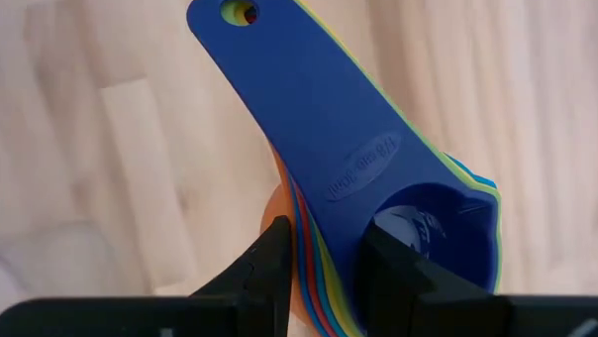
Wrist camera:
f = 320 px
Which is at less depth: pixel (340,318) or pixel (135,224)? Going with pixel (340,318).
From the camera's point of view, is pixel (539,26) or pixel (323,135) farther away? That's pixel (539,26).
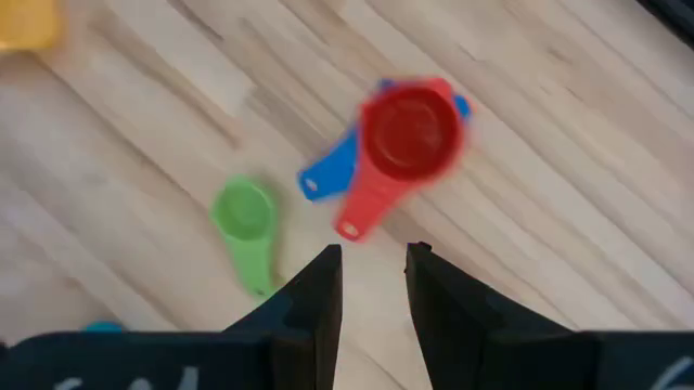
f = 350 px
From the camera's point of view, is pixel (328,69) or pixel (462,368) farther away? That's pixel (328,69).
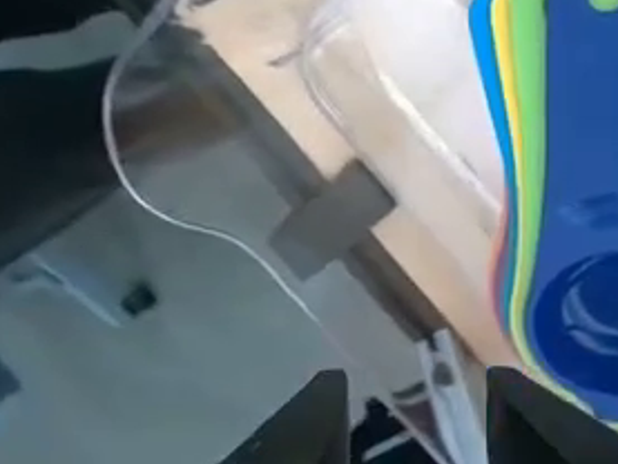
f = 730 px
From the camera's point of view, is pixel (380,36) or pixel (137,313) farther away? That's pixel (137,313).
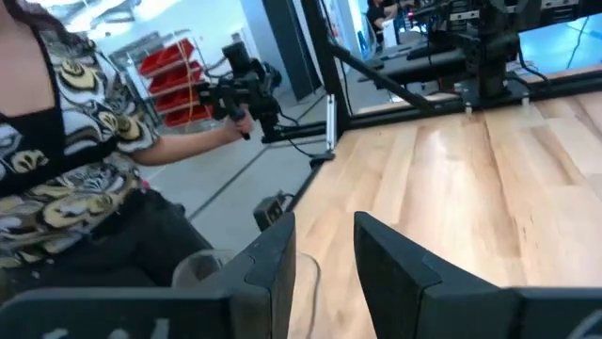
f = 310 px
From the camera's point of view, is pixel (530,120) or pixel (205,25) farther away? That's pixel (205,25).
